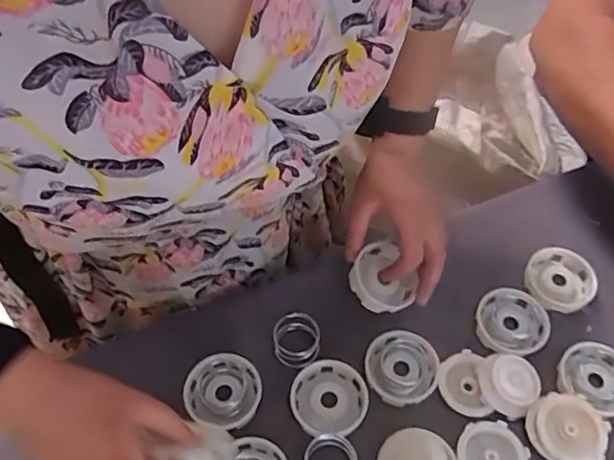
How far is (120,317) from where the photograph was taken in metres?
0.543

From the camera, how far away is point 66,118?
0.790 ft

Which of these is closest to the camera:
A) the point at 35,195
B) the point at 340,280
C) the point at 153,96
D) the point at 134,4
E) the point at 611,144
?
the point at 134,4

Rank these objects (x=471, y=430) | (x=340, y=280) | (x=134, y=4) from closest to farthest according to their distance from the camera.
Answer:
(x=134, y=4)
(x=471, y=430)
(x=340, y=280)

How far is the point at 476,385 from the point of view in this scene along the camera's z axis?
470 millimetres

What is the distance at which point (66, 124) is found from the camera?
243 millimetres

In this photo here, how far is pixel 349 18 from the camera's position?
0.958 ft

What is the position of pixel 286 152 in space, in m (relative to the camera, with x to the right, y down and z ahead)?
(-0.012, -0.045, 0.327)

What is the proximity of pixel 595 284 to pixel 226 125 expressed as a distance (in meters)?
0.394

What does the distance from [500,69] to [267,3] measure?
718mm

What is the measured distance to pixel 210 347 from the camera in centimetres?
55.9

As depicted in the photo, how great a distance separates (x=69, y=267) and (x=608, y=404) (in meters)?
0.457

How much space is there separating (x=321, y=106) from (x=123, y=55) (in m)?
0.118

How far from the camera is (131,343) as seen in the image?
52.3cm

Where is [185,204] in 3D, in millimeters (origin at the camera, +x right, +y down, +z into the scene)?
(-67, -14, 314)

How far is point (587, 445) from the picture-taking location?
1.388ft

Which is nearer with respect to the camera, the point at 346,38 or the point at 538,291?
the point at 346,38

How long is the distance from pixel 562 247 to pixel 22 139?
48.8cm

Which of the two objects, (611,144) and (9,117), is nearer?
(9,117)

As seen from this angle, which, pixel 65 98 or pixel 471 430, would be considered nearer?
pixel 65 98

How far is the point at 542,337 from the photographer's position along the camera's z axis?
19.34 inches

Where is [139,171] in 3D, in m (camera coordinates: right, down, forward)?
(-0.081, -0.028, 0.273)

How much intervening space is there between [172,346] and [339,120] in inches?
12.26
